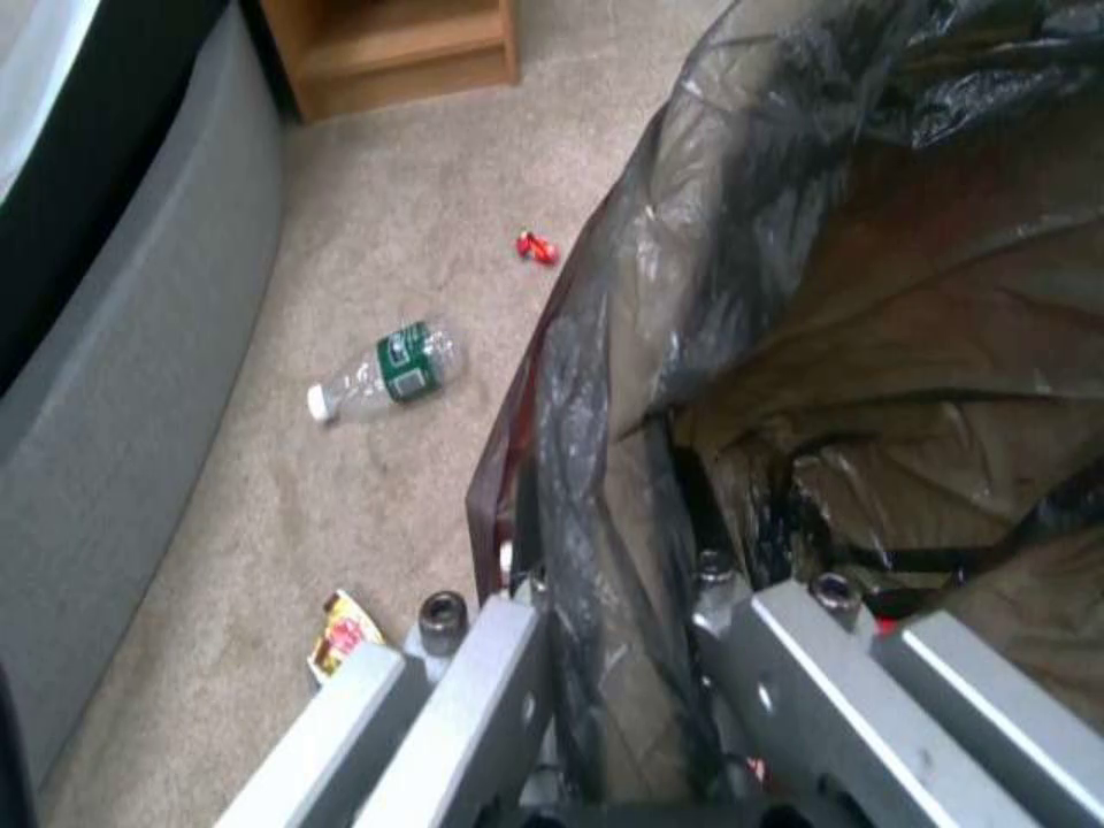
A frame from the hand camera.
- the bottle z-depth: 0.68 meters.
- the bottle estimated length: 0.19 meters.
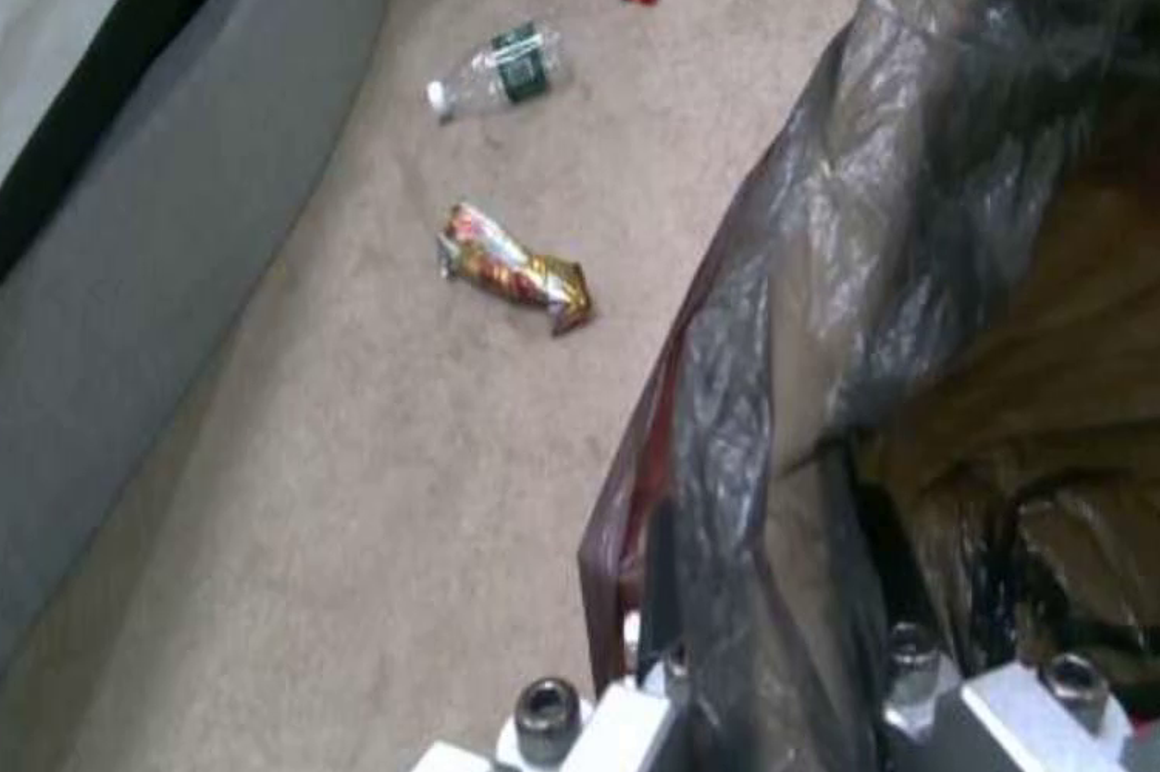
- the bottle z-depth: 1.03 meters.
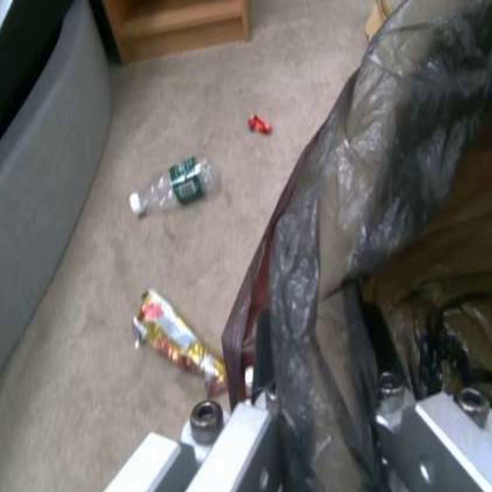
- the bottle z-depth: 0.83 meters.
